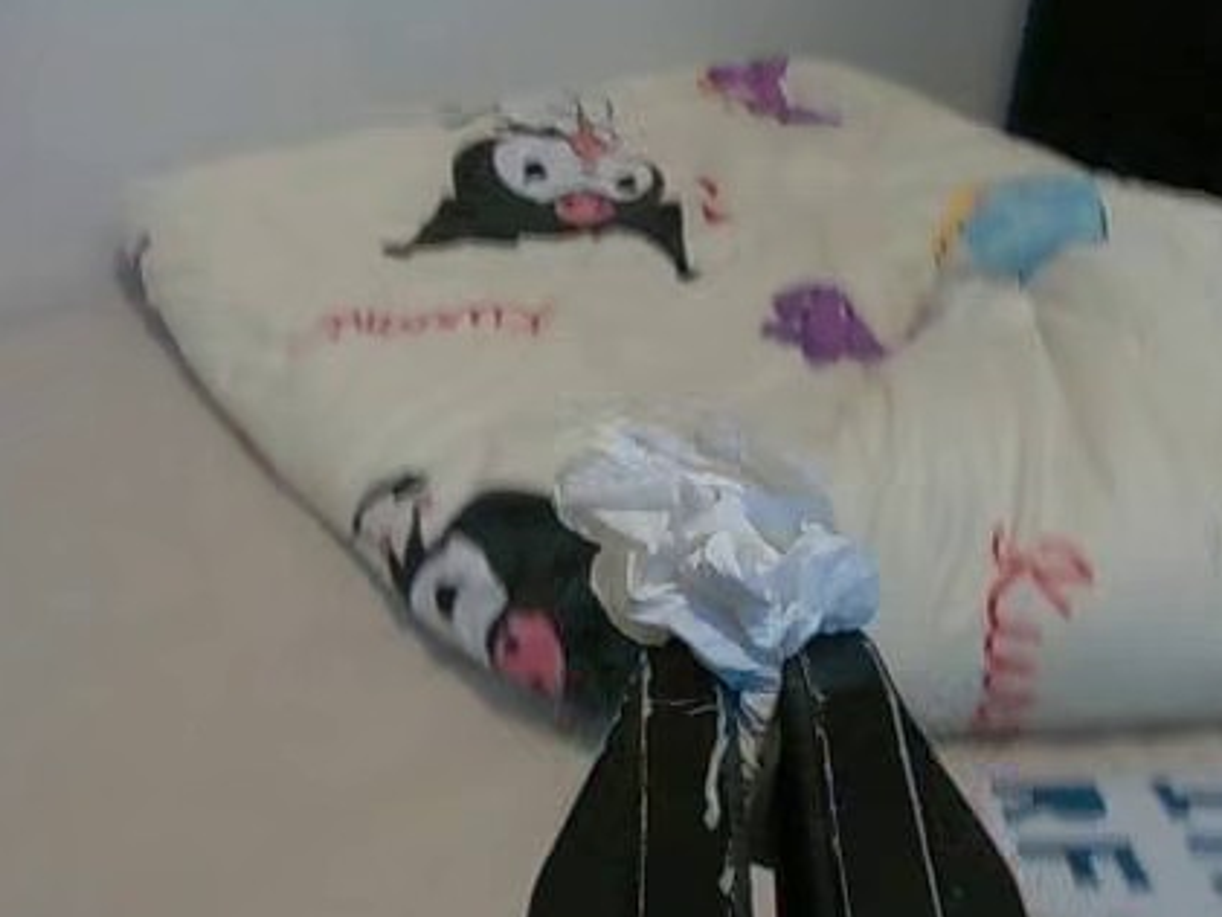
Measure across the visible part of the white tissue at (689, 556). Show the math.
Actual size ≈ 2.1 cm
Edges: (610, 611), (807, 476)
Apparent size = sqrt((807 - 610)^2 + (611 - 476)^2) = 239 px
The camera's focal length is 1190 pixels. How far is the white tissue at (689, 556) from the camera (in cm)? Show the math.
Depth = focal length * actual size / apparent size = 1190 * 2.1 / 239 = 10.5 cm
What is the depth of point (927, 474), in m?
0.474
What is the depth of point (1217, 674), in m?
0.451
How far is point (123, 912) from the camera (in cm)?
40.2
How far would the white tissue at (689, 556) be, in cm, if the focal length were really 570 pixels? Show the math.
Depth = focal length * actual size / apparent size = 570 * 2.1 / 239 = 5.0 cm
